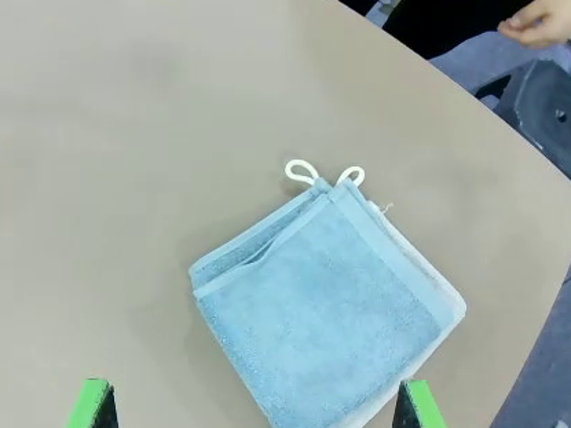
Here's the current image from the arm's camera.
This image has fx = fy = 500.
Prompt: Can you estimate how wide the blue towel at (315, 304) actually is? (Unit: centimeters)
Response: 18.2

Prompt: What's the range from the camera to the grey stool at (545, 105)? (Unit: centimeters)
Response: 102.6

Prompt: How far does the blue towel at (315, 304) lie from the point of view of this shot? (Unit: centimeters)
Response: 41.7

